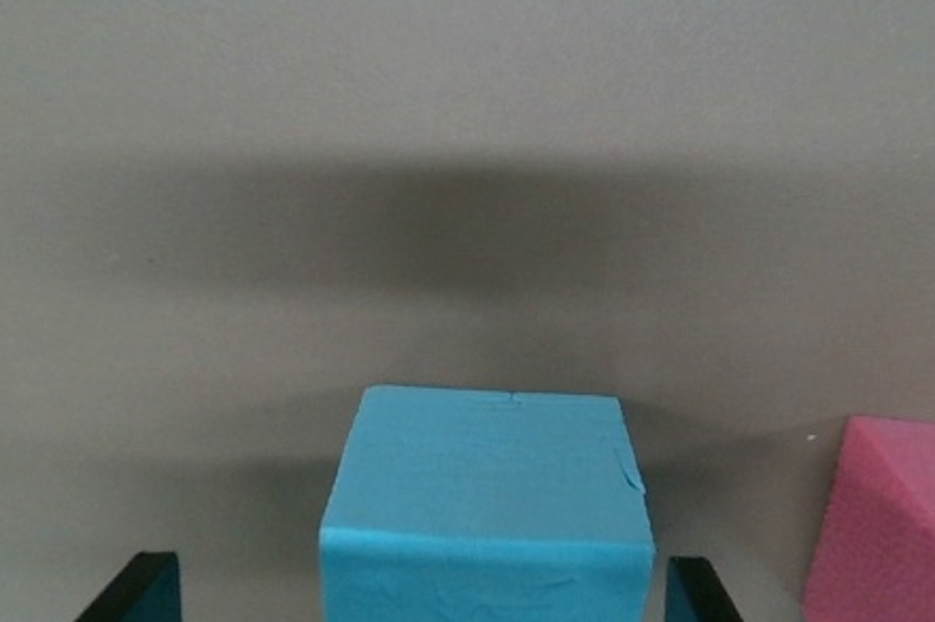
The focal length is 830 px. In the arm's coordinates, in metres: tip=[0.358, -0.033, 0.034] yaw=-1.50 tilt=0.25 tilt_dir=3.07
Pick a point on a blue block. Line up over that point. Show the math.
Blue block: pixel (489, 574)
Where the gripper would land: (426, 575)
Error right in the image ≈ 0.013 m
Error up in the image ≈ 0.011 m
Image right, in the arm's axes = (cos(yaw), sin(yaw)) = (cos(-1.50), sin(-1.50)) = (0.071, -0.997)
Image up, in the arm's axes = (-sin(yaw), cos(yaw)) = (0.997, 0.071)
Move = error right * image right + error up * image up = 0.013 * (0.071, -0.997) + 0.011 * (0.997, 0.071) = (0.012, -0.012) m
Target = tip + move = (0.358, -0.033) + (0.012, -0.012) = (0.370, -0.045) m
Length of the move = sqrt(0.012^2 + (-0.012)^2) = 0.017 m
Lined up to begin with (within 0.02 m)? 0.017 < 0.02, so yes
